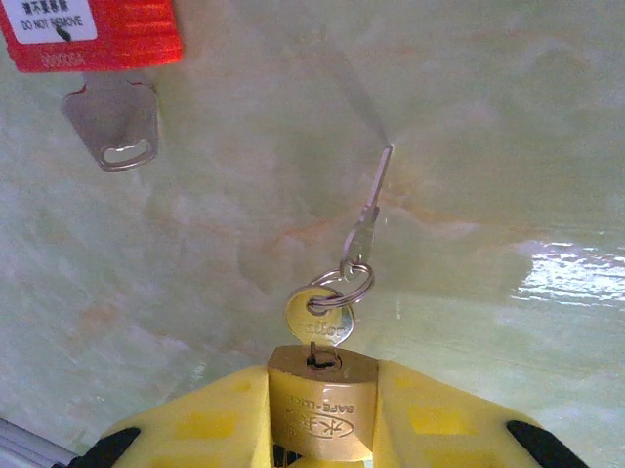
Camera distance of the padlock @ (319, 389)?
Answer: 8.1 cm.
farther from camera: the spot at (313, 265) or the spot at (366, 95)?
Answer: The spot at (313, 265).
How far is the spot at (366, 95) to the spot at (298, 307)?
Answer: 5.1 cm.
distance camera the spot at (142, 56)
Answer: 8.4 cm.
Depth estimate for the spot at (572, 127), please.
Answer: 7.3 cm.
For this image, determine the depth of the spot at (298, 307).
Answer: 8.9 cm.
